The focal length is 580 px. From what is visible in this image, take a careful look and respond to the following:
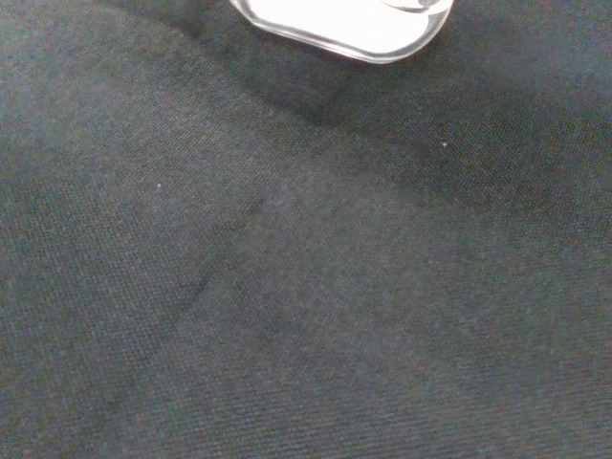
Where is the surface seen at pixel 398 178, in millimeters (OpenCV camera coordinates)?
(20, -12, 130)

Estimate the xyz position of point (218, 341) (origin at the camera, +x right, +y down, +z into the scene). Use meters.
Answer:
(-0.016, 0.020, 0.106)

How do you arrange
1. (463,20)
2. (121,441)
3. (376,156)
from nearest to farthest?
(121,441)
(376,156)
(463,20)

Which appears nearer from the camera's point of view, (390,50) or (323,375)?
(323,375)

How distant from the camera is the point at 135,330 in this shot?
0.107 meters

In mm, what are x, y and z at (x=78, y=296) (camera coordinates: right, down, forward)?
(-43, 13, 111)

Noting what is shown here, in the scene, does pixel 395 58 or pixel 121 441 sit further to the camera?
pixel 395 58

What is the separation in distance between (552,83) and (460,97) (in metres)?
0.024

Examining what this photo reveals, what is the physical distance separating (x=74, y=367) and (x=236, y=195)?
0.047 m

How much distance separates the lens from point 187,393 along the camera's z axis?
0.101 metres

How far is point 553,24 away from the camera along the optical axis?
0.533 ft

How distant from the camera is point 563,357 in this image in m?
0.107

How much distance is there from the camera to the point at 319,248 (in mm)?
119

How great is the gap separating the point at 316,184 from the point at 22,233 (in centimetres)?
6.1

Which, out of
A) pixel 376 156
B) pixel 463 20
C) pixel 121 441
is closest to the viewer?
pixel 121 441

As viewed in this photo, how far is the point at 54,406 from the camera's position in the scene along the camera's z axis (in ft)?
0.324

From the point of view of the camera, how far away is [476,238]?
0.121m

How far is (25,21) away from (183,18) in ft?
0.136

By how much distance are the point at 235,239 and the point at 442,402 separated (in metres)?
0.050

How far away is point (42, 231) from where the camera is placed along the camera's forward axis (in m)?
0.119

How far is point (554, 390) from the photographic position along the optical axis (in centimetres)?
10.3

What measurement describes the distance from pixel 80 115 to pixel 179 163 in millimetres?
28

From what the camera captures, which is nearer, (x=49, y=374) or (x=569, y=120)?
(x=49, y=374)
